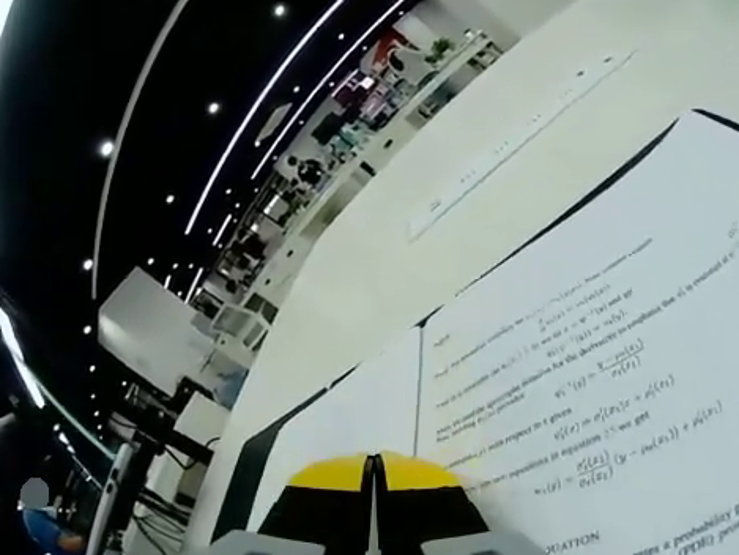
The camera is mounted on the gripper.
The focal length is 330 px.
Input: how far is the surface at (544, 319) from the surface at (227, 335) in real life
Output: About 339 cm.
Input: How much distance separates the camera from the surface at (579, 494)?
Output: About 6 cm.
Input: Which has more distance from the camera: the surface at (544, 319) or the surface at (446, 352)?
Output: The surface at (446, 352).
Input: Camera distance of the surface at (150, 333)?
Output: About 364 cm.
Input: Quick one: the surface at (388, 114) or the surface at (227, 335), which is farther out from the camera?
Output: The surface at (388, 114).
Input: distance from camera to the surface at (407, 224)?
Output: About 35 cm.
Input: how far away is the surface at (579, 494) from the surface at (388, 114)
Output: About 513 cm.
